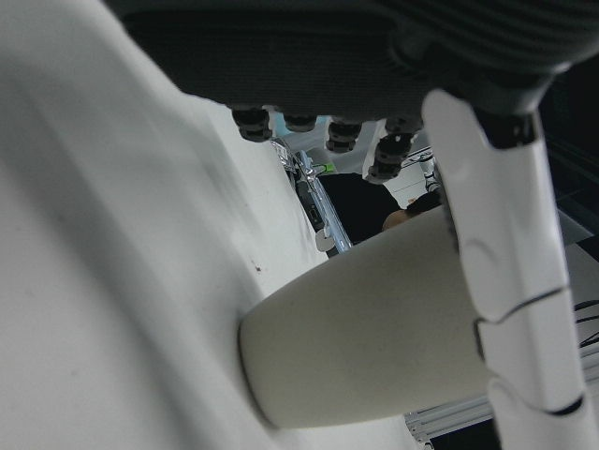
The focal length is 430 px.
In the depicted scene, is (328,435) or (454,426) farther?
(454,426)

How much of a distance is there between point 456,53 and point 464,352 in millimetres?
115

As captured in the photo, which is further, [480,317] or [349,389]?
[349,389]

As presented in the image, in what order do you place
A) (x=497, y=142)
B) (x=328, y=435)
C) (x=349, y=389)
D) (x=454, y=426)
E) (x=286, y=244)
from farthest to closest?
(x=454, y=426), (x=286, y=244), (x=328, y=435), (x=349, y=389), (x=497, y=142)

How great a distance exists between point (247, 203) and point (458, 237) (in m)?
0.218

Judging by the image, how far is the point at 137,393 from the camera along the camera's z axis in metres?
0.107

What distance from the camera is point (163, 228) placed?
15.7 cm

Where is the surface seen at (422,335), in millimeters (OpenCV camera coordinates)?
(43, 39, 152)

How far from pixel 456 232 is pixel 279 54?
48mm

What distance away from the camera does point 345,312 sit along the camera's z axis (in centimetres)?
16.2

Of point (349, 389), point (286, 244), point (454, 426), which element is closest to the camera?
point (349, 389)

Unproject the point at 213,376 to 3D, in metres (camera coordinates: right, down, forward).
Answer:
(-0.030, 0.053, 0.150)

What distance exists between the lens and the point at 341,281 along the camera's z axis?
0.169 metres

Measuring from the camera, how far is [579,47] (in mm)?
60

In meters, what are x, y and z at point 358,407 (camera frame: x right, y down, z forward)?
(0.022, 0.070, 0.165)

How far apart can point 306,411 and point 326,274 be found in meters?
0.054

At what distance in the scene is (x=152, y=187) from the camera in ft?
0.529

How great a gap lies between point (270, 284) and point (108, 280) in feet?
0.527

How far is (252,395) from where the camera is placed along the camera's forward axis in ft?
0.573

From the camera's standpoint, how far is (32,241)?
0.094 m

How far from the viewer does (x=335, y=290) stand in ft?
0.550

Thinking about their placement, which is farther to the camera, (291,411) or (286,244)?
(286,244)
